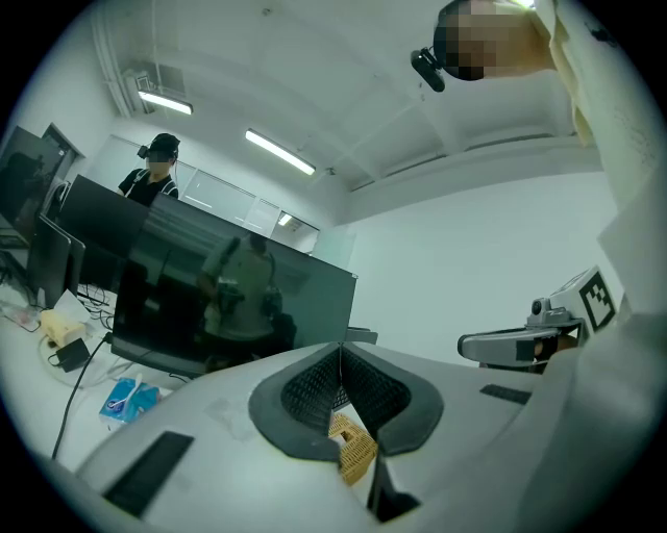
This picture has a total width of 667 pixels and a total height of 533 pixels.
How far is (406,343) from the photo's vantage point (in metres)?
1.37

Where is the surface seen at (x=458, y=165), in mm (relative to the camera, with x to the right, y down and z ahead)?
(1671, -1389, 1616)

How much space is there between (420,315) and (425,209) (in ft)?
4.23

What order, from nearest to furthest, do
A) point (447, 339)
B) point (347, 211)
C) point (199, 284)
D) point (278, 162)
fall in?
point (199, 284) < point (447, 339) < point (278, 162) < point (347, 211)

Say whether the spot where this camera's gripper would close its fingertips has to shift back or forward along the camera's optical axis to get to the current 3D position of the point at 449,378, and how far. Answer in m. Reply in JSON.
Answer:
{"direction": "back", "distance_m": 0.063}

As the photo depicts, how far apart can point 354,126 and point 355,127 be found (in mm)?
25

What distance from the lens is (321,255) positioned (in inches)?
114.83

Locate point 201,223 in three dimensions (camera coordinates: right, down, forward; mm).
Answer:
(-294, -93, 276)

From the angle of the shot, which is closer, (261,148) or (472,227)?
(472,227)

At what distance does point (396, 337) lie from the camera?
1.47 metres

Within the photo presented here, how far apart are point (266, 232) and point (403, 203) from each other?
2323 mm

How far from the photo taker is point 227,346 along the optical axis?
287mm

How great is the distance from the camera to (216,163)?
2.00 m

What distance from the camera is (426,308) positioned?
4.445 ft

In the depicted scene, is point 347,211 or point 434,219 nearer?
point 434,219

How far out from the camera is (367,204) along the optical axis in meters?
2.92

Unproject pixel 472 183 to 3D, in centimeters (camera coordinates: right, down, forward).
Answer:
(162.0, -97.9, 139.3)

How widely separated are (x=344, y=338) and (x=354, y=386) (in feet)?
1.44

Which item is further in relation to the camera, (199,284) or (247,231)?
(247,231)

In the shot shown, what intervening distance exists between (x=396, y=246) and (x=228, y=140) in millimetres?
3363

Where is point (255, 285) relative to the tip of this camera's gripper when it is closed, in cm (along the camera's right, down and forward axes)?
(-19.7, -0.6, 23.4)

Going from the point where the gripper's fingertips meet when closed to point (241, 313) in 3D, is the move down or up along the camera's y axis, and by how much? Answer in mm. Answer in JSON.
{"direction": "down", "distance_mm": 56}

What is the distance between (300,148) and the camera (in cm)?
233.3

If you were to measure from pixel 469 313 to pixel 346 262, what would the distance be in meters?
1.83

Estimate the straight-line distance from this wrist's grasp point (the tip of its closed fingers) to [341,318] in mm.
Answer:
398

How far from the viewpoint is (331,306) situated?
0.47 metres

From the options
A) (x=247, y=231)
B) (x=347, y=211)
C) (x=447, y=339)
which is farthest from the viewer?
(x=347, y=211)
